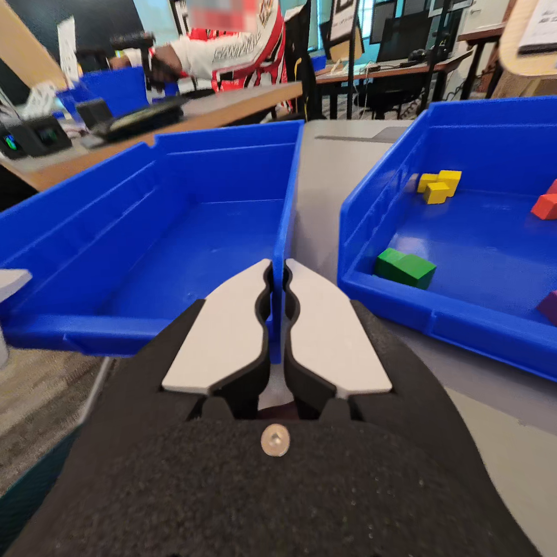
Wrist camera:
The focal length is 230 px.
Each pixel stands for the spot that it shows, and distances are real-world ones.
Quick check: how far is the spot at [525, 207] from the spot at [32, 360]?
Close to 185.4 centimetres.
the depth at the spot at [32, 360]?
Somewhere near 118.2 centimetres.
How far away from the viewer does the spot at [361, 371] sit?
6.8 centimetres or so.
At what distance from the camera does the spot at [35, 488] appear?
18.2 centimetres from the camera.
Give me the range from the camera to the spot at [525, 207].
28.0 centimetres.
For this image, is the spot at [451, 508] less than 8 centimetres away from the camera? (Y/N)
Y
